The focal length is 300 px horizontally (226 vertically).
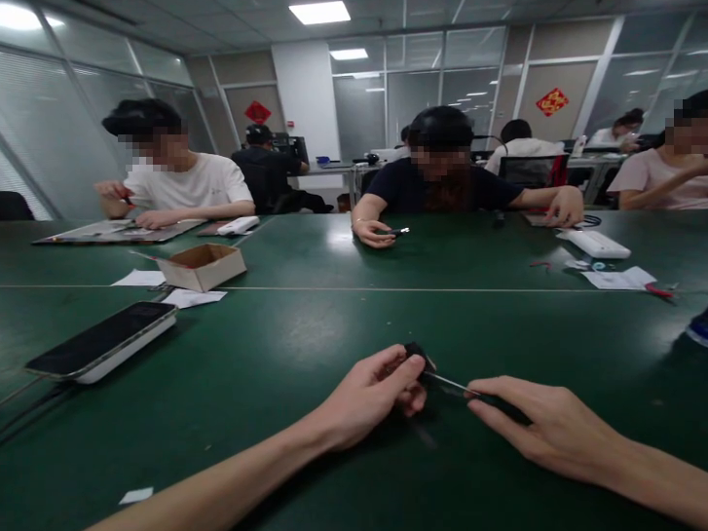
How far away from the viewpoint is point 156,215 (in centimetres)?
98.5

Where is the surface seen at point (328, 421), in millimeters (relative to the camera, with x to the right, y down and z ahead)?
(-21, 168, 242)

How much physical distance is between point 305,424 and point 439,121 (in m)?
0.939

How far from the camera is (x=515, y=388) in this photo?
0.806 ft

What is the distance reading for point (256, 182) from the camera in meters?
2.312

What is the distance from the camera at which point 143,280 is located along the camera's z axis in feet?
2.129

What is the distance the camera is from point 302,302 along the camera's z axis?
0.543 m

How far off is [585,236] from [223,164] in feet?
4.082

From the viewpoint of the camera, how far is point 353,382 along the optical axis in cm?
27.5

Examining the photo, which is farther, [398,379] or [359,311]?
[359,311]

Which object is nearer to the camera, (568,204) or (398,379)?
(398,379)

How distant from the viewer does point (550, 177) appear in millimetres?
2123

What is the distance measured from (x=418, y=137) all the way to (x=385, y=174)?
0.745 ft

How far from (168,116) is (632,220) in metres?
1.803

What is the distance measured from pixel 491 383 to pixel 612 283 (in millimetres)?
461

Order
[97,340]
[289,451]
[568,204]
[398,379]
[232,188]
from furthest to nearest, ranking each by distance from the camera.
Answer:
[232,188], [568,204], [97,340], [398,379], [289,451]

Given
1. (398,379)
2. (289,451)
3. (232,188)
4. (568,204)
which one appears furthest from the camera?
(232,188)

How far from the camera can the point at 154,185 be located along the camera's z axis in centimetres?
127.0

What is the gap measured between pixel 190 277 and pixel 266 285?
0.137 m

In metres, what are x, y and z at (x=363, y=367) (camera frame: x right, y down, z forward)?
(0.010, 0.130, 0.288)

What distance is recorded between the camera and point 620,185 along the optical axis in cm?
123.8

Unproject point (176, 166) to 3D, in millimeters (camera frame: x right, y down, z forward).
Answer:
(-645, -477, 1137)
